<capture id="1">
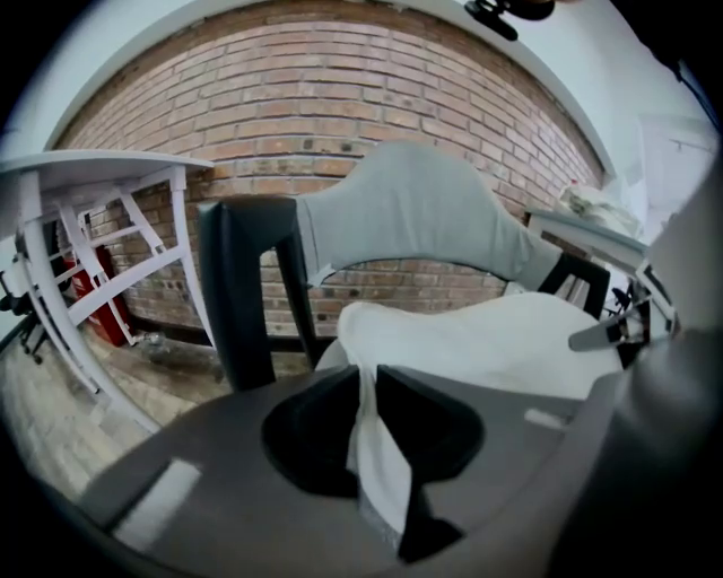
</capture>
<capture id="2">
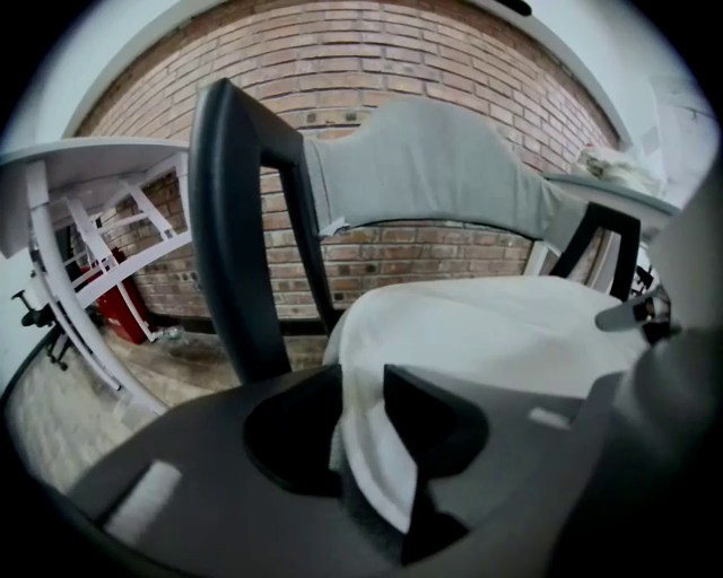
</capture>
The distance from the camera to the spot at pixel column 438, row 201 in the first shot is 33.0 centimetres.
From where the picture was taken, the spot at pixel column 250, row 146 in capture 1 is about 36.0 centimetres away.
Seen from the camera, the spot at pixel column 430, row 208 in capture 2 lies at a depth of 31.5 centimetres.
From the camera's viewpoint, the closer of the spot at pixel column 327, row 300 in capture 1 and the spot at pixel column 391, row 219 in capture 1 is the spot at pixel column 391, row 219 in capture 1.
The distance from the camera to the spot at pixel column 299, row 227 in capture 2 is 15.5 centimetres.
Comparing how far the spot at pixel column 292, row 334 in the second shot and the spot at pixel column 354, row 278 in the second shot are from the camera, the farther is the spot at pixel column 292, row 334 in the second shot.
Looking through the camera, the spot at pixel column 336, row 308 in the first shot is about 64.9 centimetres away.
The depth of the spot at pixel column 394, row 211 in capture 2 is 29.5 centimetres.
